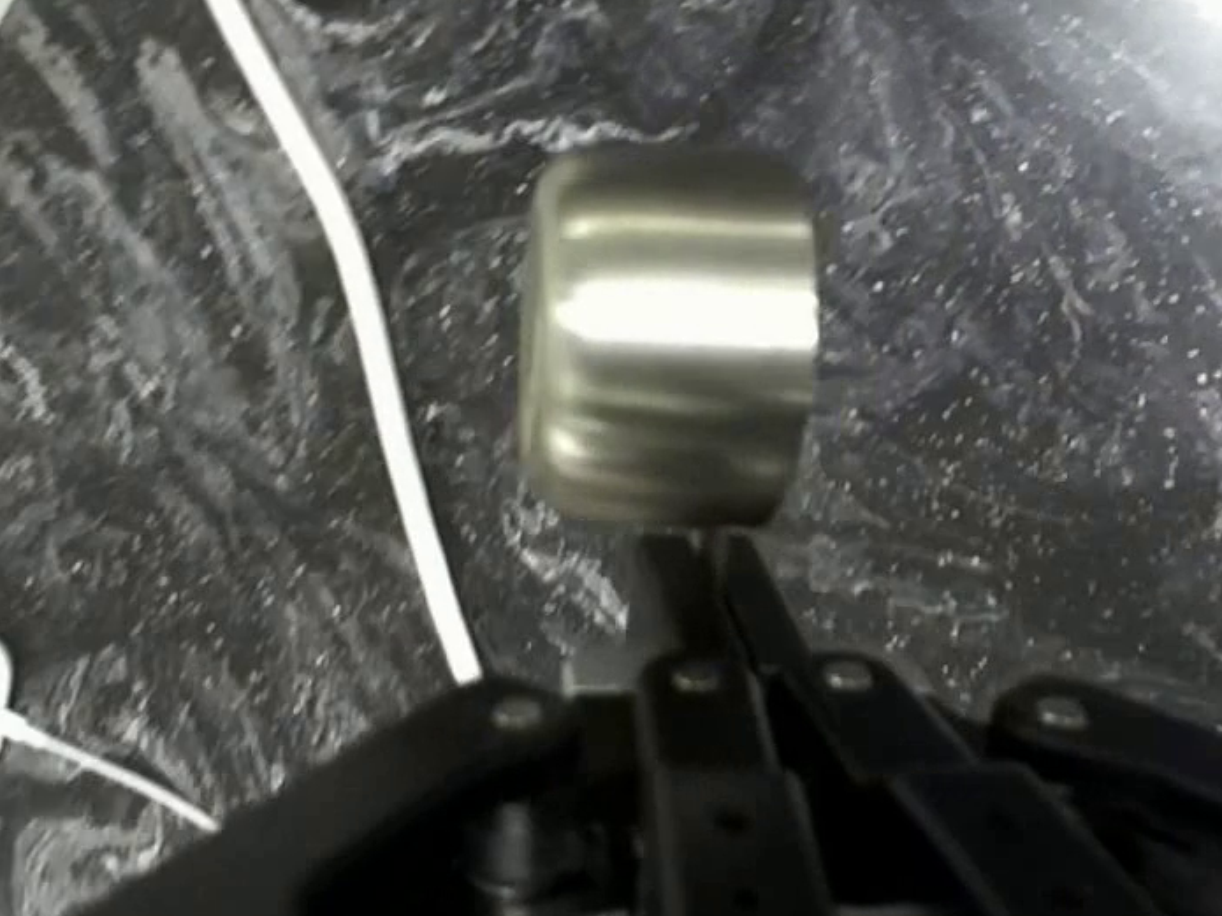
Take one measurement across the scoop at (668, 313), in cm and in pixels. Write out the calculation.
Real span: about 4.1 cm
Opposite edges: (668, 146), (668, 526)
Span in the image = 526 - 146 = 380 px
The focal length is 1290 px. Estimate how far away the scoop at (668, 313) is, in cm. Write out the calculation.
Distance = focal length * real span / span in the image = 1290 * 4.1 / 380 = 13.9 cm
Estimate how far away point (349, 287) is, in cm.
39.7
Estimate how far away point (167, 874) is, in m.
0.098
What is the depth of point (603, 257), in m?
0.133
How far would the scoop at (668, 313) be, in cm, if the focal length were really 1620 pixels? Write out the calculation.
Distance = focal length * real span / span in the image = 1620 * 4.1 / 380 = 17.5 cm
